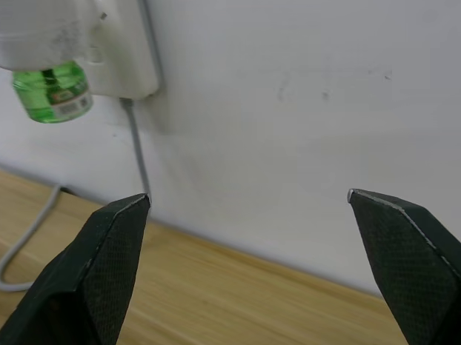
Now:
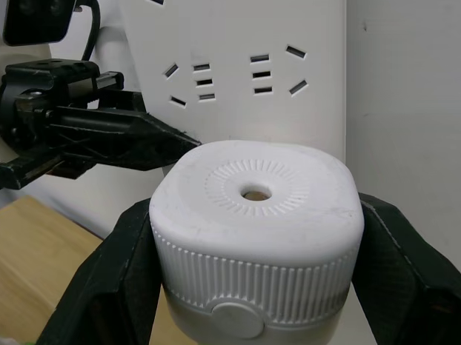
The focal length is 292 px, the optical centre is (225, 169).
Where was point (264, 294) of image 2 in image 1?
out of view
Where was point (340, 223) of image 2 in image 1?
out of view
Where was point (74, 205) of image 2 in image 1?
[24, 162]
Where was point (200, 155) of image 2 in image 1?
out of view
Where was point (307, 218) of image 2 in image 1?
out of view
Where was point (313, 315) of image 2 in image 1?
out of view
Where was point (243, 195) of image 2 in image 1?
out of view
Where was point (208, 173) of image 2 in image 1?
out of view
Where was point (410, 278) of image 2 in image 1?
on the gripper
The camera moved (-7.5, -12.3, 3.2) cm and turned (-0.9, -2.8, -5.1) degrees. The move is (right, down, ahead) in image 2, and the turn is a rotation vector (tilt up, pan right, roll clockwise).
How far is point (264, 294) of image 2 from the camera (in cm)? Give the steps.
Same point in image 1: out of view, so can't triangulate
Depth by eye: about 6.6 cm
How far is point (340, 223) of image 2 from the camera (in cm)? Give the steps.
Same point in image 1: out of view, so can't triangulate
Depth by eye: about 6.8 cm
